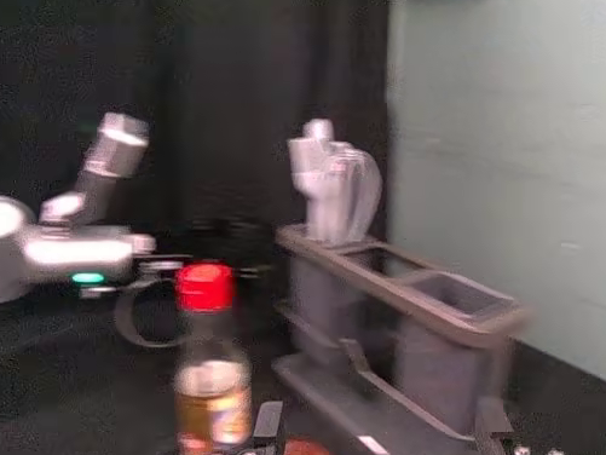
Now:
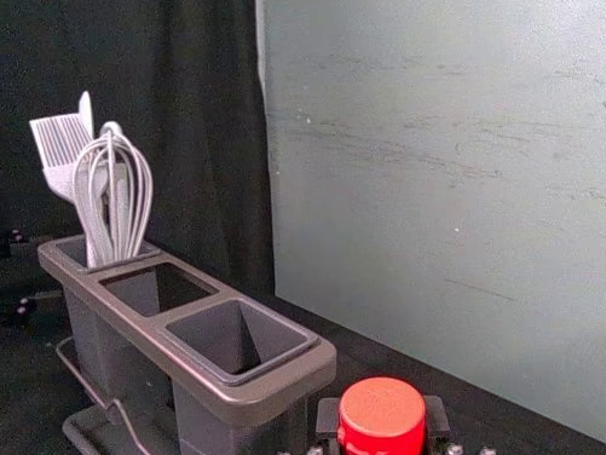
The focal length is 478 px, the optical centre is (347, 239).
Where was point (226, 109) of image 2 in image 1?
[360, 127]
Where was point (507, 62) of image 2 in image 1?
out of view
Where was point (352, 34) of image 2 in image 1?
[482, 66]
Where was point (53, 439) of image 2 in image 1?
[263, 375]
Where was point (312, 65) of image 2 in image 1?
[441, 92]
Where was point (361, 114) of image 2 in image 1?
[484, 136]
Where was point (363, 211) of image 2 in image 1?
[478, 223]
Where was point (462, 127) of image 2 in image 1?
[583, 153]
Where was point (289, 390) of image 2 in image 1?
[504, 329]
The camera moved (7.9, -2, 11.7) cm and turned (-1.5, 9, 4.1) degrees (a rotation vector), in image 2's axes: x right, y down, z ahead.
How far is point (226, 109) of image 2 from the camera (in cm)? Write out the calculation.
Match in image 1: (360, 127)
Lens distortion: small
Corrected for the turn = (360, 127) rotated by (1.5, -9, -4.1) degrees = (276, 115)
Disparity in x = 276 − 226 = 50 px
Pixels from centre = 276 − 347 = -71 px
Depth = (focal length × move right − pixels from centre × move ahead) ÷ disparity = (478 × 7.9 − (-71) × 11.7) ÷ 50 = (3776.2 − (-830.7)) ÷ 50 = 4606.9 ÷ 50 = 92.1 cm
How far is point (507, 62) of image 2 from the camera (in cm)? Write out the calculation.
Match in image 1: out of view, so can't triangulate
Depth ≈ 64.8 cm
